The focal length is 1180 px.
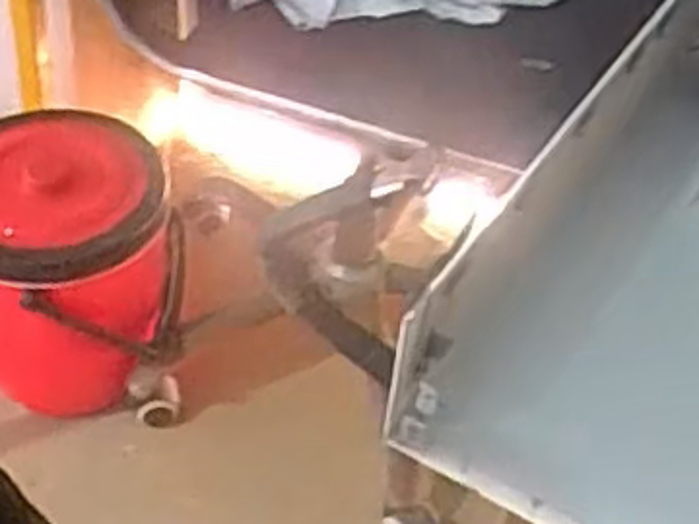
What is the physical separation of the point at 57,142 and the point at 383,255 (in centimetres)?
39.6

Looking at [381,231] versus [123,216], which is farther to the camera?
[381,231]

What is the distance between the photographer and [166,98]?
4.629 ft

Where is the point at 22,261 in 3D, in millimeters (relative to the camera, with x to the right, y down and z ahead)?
(-308, -1, 1090)

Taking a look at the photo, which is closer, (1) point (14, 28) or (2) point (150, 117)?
(1) point (14, 28)

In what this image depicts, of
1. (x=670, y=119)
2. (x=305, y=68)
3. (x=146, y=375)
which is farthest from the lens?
(x=146, y=375)

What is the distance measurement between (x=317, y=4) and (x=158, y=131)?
0.475 meters

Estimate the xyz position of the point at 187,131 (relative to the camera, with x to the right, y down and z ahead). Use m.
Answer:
(-0.205, -0.165, 1.476)

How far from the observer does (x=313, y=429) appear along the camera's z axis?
4.170ft

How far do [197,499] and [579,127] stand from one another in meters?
0.855

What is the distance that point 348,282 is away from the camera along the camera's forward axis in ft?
4.191

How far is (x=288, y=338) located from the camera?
1269 mm

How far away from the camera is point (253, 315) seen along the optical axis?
1235mm

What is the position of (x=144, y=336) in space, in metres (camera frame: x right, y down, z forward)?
(-0.201, 0.073, 1.146)

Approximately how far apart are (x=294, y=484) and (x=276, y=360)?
0.448ft

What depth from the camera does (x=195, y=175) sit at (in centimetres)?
153.8

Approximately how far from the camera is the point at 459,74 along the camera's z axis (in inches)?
43.85

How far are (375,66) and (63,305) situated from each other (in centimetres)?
37.2

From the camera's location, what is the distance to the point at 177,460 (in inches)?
50.19

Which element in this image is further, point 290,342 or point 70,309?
point 290,342

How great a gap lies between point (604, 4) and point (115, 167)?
51.4cm

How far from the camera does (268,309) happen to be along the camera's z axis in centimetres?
124.1

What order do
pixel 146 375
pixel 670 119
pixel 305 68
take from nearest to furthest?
pixel 670 119 < pixel 305 68 < pixel 146 375
